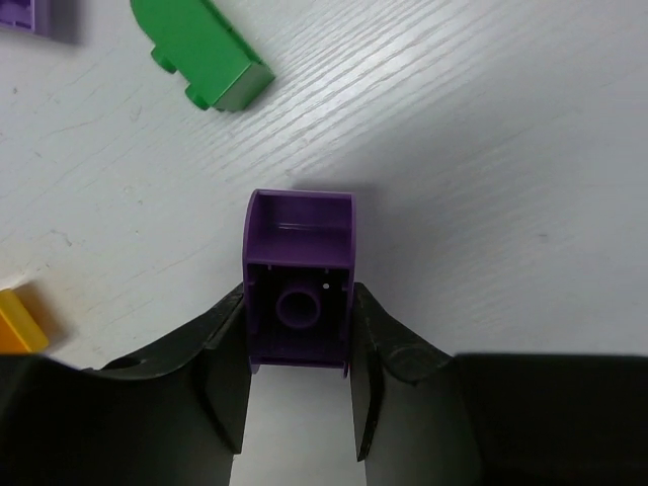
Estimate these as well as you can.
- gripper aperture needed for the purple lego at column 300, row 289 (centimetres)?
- Somewhere near 3.3 cm.
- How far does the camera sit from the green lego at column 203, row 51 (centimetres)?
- About 12.0 cm.
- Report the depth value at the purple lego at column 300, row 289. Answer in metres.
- It's 0.124 m away.
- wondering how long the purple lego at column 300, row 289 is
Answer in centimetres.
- Estimated 5.8 cm.
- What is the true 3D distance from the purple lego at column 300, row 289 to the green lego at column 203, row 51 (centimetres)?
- That's roughly 7.8 cm.
